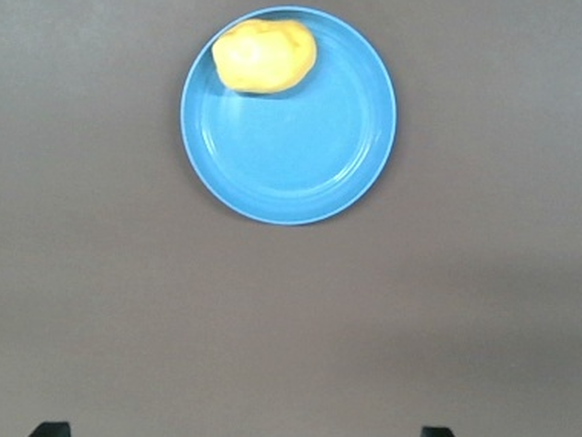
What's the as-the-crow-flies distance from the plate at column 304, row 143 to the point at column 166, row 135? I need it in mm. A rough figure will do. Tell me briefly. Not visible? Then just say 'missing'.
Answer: Looks like 134 mm.
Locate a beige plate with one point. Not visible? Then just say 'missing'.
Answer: missing
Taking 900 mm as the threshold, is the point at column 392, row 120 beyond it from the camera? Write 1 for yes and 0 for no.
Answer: 0
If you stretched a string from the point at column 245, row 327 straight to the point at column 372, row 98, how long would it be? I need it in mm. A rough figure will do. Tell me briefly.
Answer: Roughly 260 mm in a straight line.
